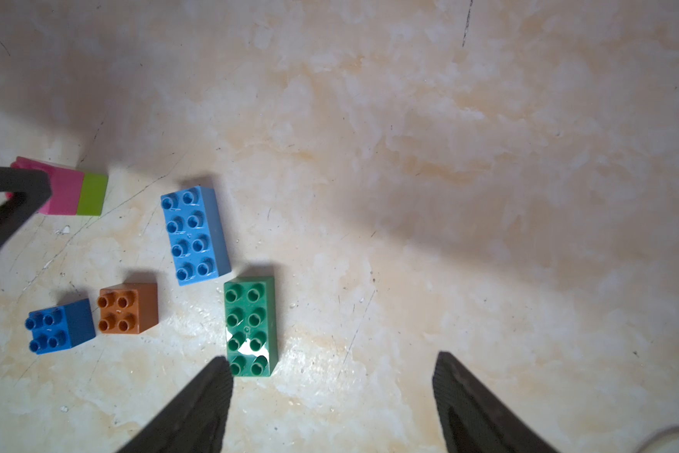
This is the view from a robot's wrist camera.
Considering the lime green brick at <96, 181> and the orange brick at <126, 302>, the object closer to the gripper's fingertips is the orange brick.
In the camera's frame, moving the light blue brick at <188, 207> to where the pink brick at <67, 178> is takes 8 centimetres left, 2 centimetres up and 1 centimetre back.
